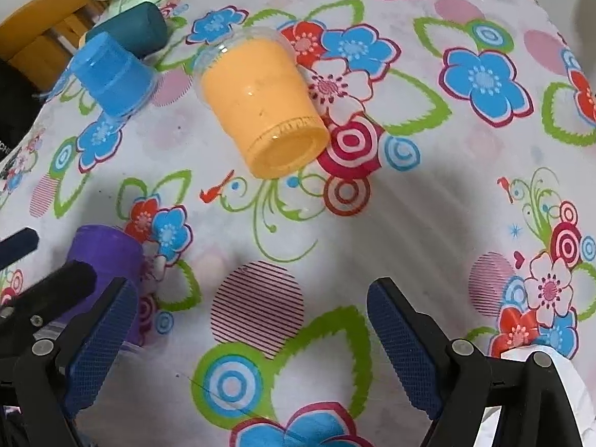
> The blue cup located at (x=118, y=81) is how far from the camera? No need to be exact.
27 cm.
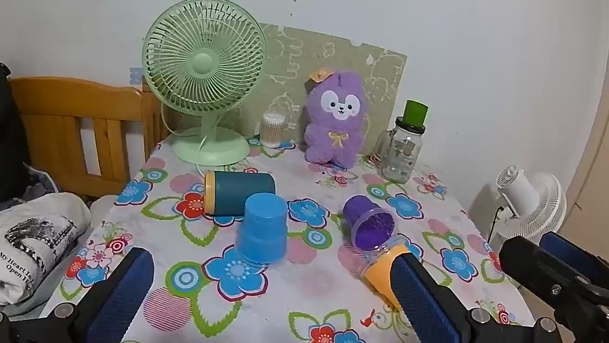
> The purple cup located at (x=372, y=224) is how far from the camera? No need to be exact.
42 cm.
